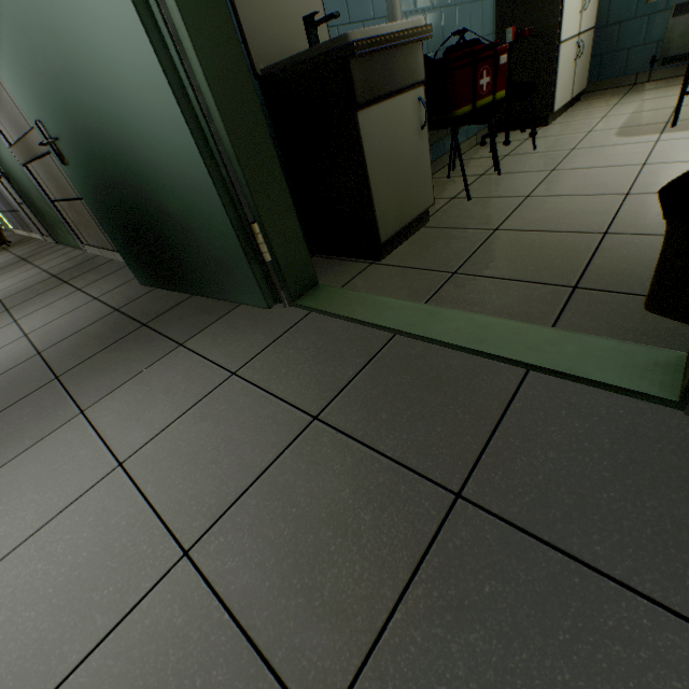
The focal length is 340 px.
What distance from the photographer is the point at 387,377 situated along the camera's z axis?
3.98 feet

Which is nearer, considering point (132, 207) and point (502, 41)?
point (132, 207)

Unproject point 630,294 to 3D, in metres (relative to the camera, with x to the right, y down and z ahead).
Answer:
(1.03, -0.18, 1.24)

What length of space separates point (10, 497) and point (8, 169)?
511cm

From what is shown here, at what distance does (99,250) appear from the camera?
3746 mm

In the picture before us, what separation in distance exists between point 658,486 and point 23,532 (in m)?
1.74

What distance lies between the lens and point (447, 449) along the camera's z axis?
938mm

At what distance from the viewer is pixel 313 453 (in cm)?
104

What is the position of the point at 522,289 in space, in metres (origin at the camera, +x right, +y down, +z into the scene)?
(0.74, -0.23, 1.42)

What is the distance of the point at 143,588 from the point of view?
0.85 metres

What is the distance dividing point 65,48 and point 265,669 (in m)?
2.21

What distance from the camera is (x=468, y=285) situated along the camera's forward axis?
1.54 metres

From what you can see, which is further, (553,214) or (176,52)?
(553,214)

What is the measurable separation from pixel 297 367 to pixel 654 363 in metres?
1.13

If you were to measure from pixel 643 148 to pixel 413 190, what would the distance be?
1.73 meters

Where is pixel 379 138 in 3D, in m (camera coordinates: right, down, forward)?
(0.17, -0.99, 1.66)

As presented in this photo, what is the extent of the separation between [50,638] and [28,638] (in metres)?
0.06

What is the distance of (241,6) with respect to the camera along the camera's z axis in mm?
1581

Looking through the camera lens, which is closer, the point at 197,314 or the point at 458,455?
the point at 458,455

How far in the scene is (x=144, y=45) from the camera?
45.8 inches

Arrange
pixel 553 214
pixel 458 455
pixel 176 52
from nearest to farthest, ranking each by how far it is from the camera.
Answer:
pixel 458 455
pixel 176 52
pixel 553 214

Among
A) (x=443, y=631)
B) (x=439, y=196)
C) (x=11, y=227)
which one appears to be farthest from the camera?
(x=11, y=227)

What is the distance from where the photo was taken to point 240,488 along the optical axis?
1004 mm
